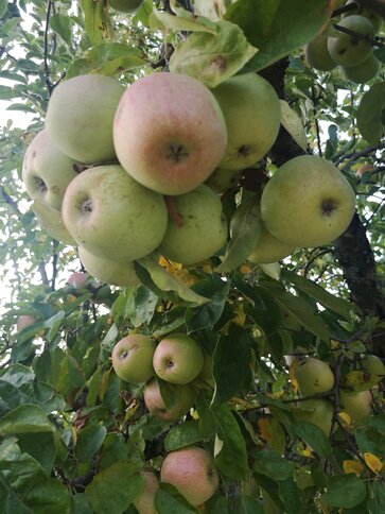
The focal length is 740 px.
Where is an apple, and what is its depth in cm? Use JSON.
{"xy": [169, 133], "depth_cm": 44.3}
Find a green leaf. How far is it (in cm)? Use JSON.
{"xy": [212, 54], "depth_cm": 46.2}
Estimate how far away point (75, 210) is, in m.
0.48
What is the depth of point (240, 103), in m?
0.48
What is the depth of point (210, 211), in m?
0.51
